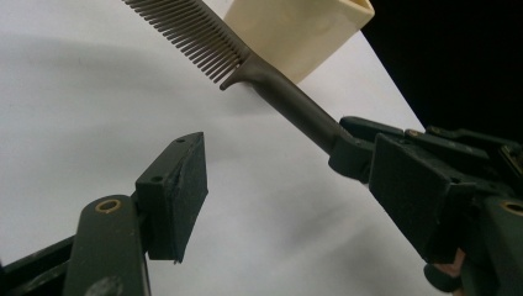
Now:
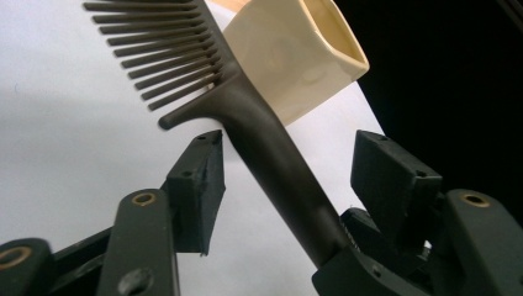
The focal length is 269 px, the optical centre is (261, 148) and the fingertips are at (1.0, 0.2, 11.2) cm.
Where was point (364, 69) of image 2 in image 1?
[370, 14]
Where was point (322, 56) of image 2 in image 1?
[330, 4]
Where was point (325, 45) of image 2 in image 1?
out of view
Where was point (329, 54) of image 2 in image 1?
[337, 2]
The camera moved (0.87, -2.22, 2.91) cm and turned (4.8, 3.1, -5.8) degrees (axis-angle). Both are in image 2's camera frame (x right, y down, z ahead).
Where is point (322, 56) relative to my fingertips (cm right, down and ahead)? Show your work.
In image 1: (330, 4)
Lens distortion: small
Without the rotation = (330, 4) rotated by (-4.8, -3.1, 5.8) degrees = (325, 40)
Disparity in y = 40 - 56 = -16 px
Pixels from centre = 40 - 148 = -108 px
Depth = (focal length * move down - pixels from centre * move ahead) / disparity = (269 * (-2.22) - (-108) * 2.91) / (-16) = (-597.18 - (-314.28)) / (-16) = -282.9 / (-16) = 17.7 cm
Right of the camera = (x - centre x) * depth / focal length = (322 - 261) * 17.7 / 269 = 4.0 cm
Down from the camera = (y - centre y) * depth / focal length = (56 - 148) * 17.7 / 269 = -6.1 cm
Offset = (right, down, depth) - fingertips = (4.0, -6.1, 17.7) - (1.0, 0.2, 11.2) = (3.0, -6.3, 6.5) cm
Is that point where the fingertips would close? no
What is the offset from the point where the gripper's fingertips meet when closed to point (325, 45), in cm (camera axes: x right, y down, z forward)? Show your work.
In image 1: out of view, so can't triangulate
Estimated depth ~ 16.4 cm
Right of the camera = (x - centre x) * depth / focal length = (325 - 261) * 16.4 / 269 = 3.9 cm
Down from the camera = (y - centre y) * depth / focal length = (45 - 148) * 16.4 / 269 = -6.3 cm
Offset = (right, down, depth) - fingertips = (3.9, -6.3, 16.4) - (1.0, 0.2, 11.2) = (2.9, -6.5, 5.2) cm
Is that point where the fingertips would close? no
